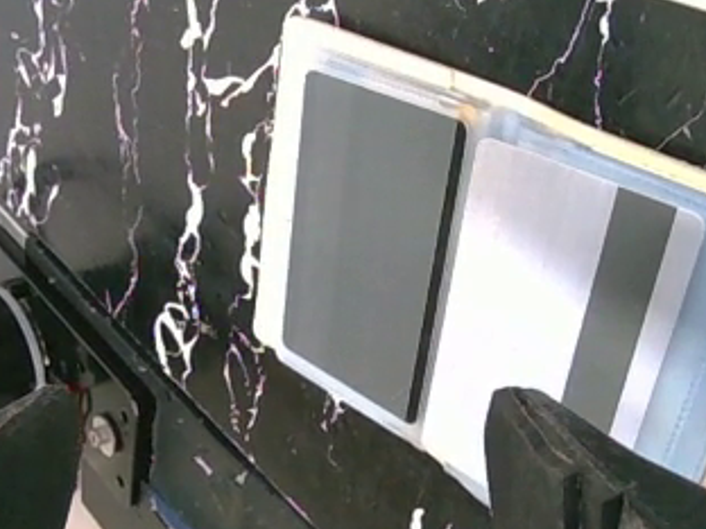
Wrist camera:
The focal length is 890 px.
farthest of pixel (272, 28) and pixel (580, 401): pixel (272, 28)
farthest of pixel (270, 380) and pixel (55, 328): pixel (55, 328)
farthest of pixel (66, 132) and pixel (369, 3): pixel (66, 132)
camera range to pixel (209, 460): 36cm
